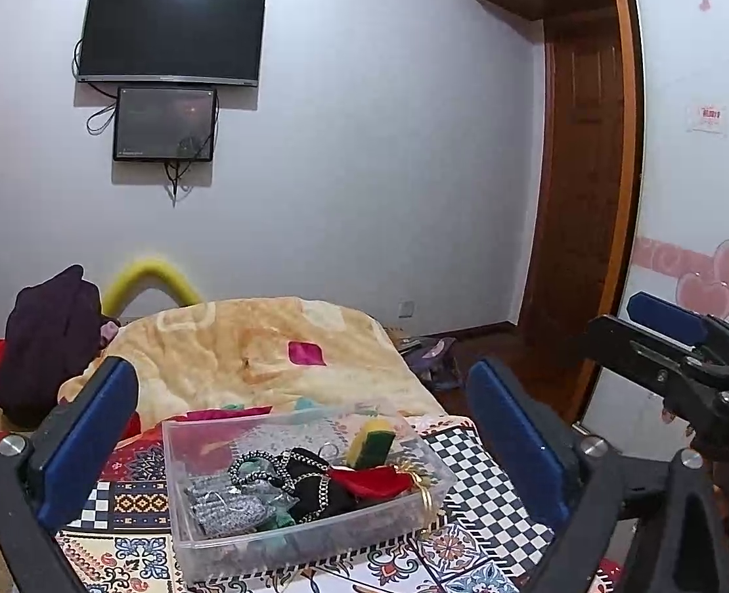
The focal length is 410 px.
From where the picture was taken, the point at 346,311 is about 1.11 meters away.
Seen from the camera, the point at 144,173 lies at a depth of 1.36 meters.
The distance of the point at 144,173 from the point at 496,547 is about 1.60 meters.
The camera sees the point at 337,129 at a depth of 1.67 meters.
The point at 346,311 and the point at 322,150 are 0.88 meters apart.
